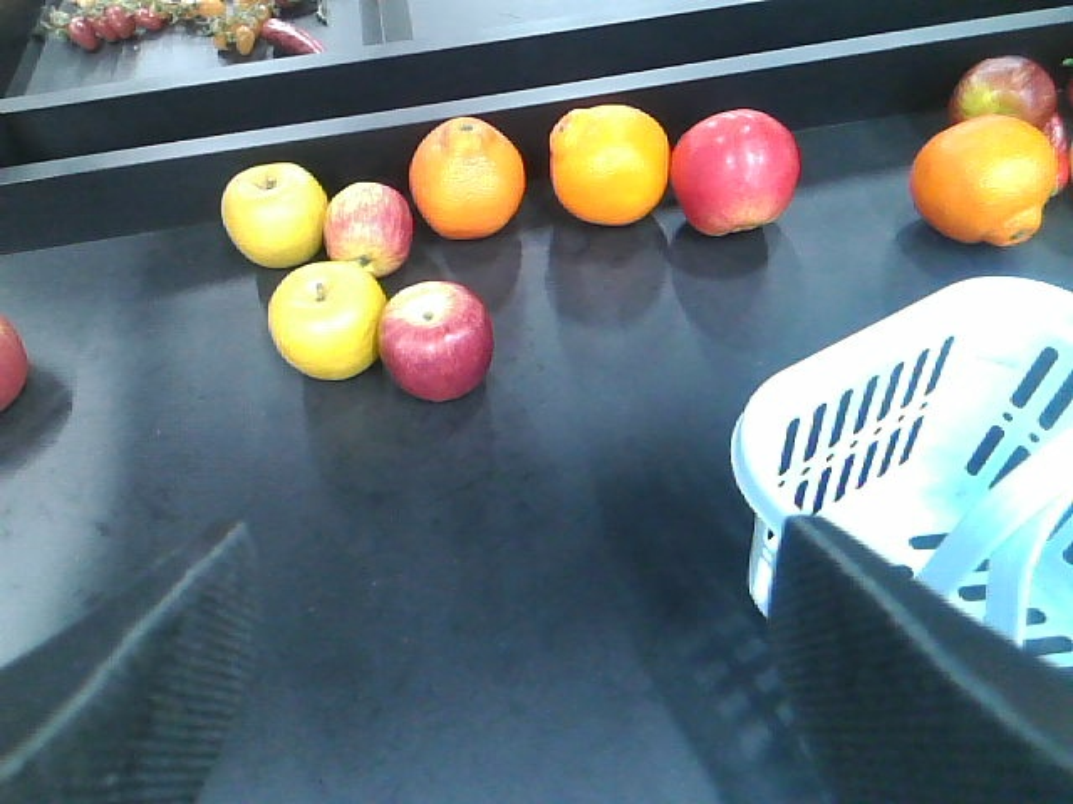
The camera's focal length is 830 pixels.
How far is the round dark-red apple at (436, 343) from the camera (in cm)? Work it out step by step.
Actual size: about 8.0 cm
Edge pixels: (436, 280), (436, 401)
Apparent size = 401 - 280 = 121 px
Depth = focal length * actual size / apparent size = 830 * 8.0 / 121 = 54.9 cm
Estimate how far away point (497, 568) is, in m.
0.49
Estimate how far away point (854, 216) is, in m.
0.67
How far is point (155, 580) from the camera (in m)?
0.10
